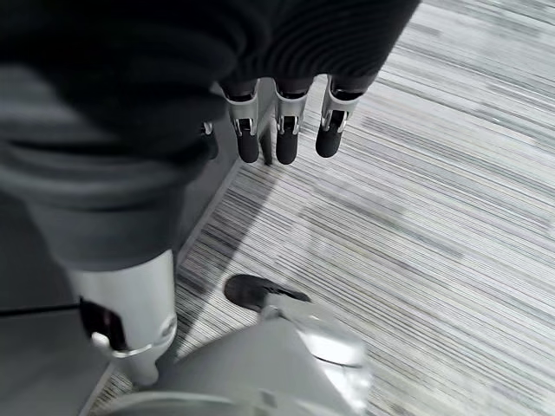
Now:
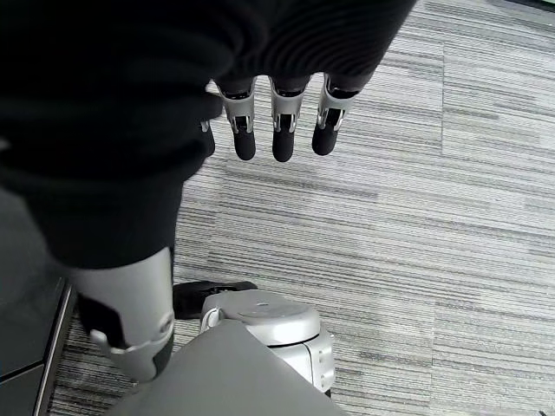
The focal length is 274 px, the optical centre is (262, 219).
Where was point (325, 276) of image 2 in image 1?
[382, 318]
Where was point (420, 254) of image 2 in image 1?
[491, 331]
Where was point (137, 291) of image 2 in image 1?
moved
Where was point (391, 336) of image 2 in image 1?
[432, 402]
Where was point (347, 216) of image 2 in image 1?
[423, 266]
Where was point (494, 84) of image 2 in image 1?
out of view
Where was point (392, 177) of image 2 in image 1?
[484, 243]
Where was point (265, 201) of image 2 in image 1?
[342, 225]
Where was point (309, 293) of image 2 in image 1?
[359, 327]
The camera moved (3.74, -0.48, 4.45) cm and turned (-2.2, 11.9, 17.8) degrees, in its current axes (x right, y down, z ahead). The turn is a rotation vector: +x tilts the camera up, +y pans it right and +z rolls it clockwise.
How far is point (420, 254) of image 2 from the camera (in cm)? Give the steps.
Same point in image 1: (491, 331)
Lens distortion: small
With the camera's turn undone = (491, 331) rotated by (2.2, -11.9, -17.8) degrees = (424, 249)
Parallax in y = 249 - 254 = -5 px, too small to triangulate
Estimated depth ≈ 54.5 cm
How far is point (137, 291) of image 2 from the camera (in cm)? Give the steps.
Same point in image 1: it moved, so can't triangulate
Estimated depth ≈ 8.9 cm
